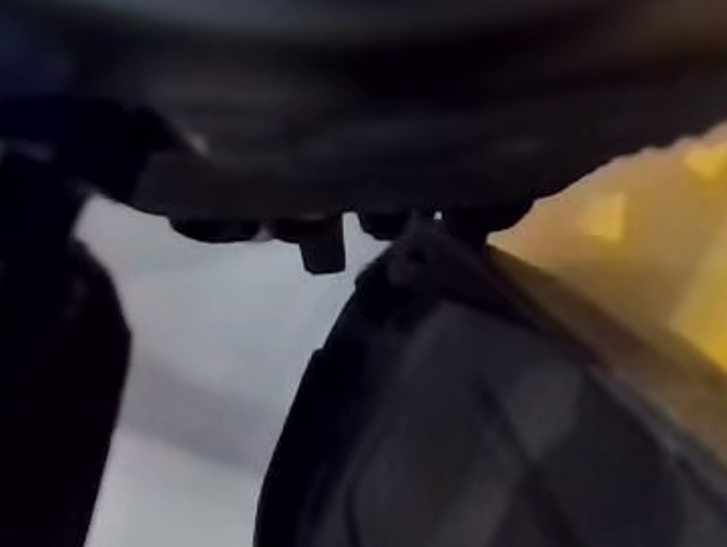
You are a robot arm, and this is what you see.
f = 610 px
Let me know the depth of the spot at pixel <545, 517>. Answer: The camera is 82 millimetres from the spot at pixel <545, 517>.
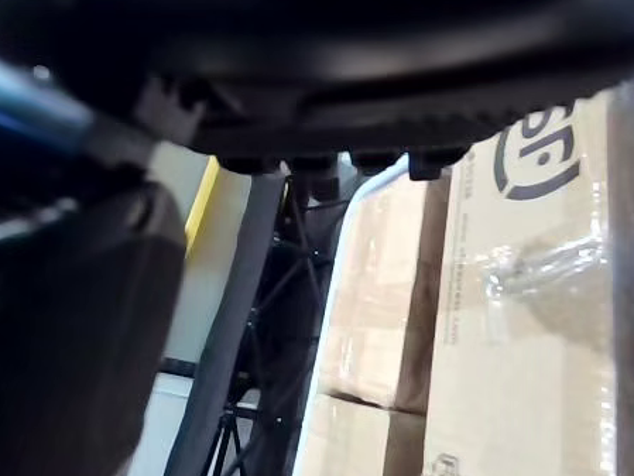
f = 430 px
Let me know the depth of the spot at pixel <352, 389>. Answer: The camera is 369 millimetres from the spot at pixel <352, 389>.
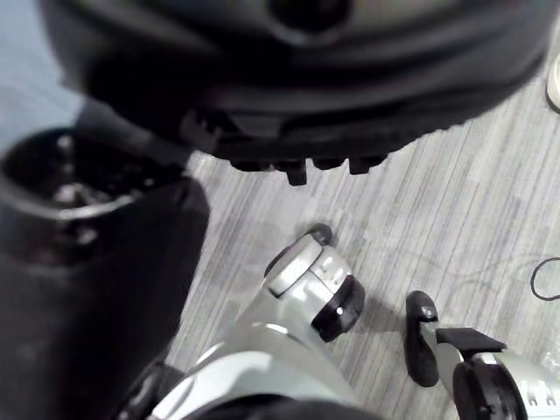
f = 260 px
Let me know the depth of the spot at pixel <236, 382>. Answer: The camera is 98 millimetres from the spot at pixel <236, 382>.
